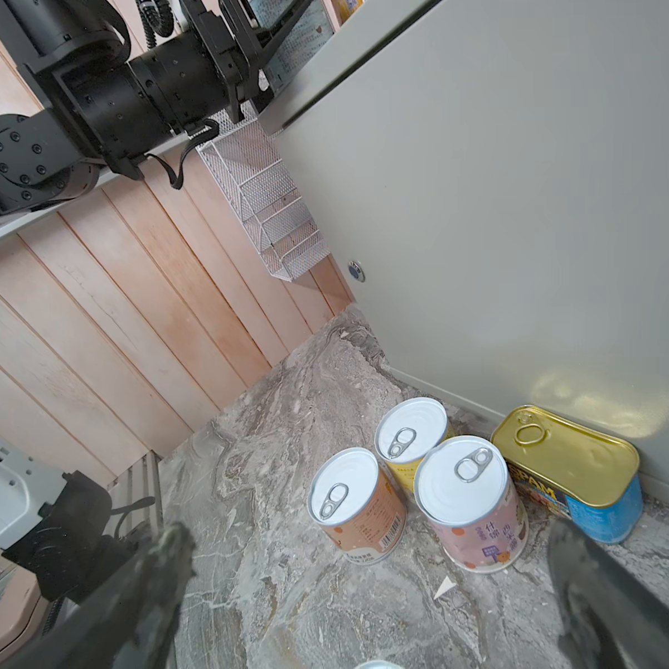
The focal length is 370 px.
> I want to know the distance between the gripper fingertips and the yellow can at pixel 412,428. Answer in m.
about 0.268 m
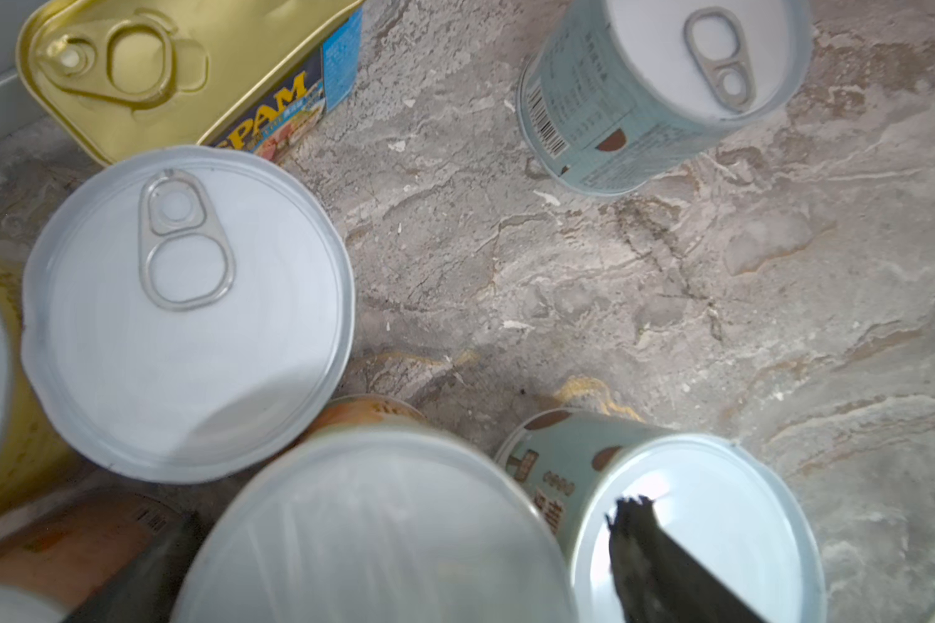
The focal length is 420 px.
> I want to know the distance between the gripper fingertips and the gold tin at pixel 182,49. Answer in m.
about 0.135 m
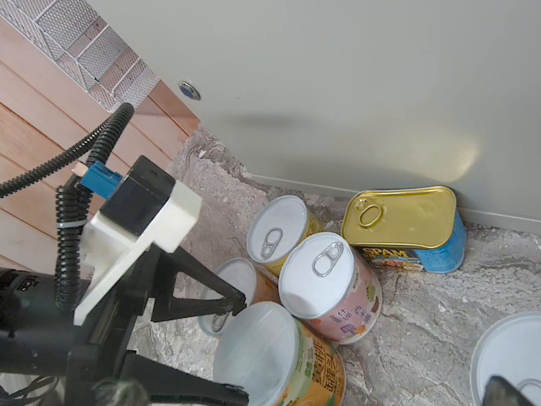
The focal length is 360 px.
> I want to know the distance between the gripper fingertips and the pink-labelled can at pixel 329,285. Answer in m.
about 0.203 m
